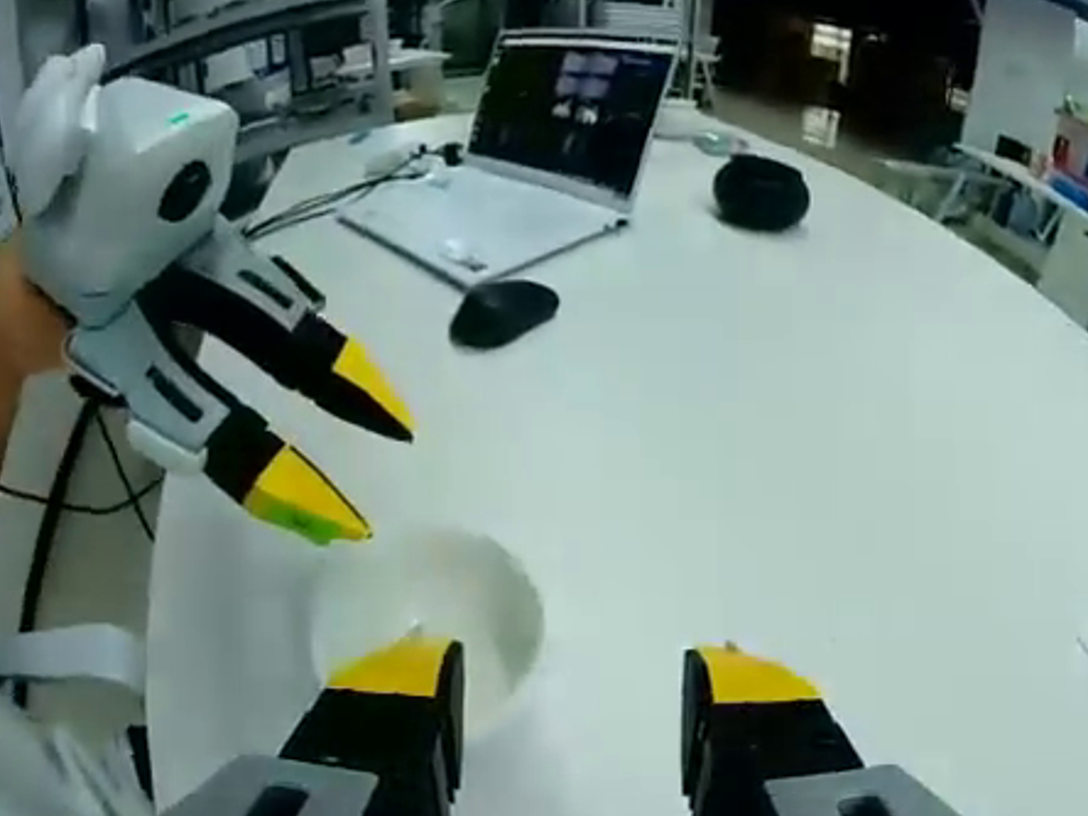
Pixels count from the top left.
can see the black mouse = yes
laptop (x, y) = (535, 145)
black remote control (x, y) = not in this picture
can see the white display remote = no
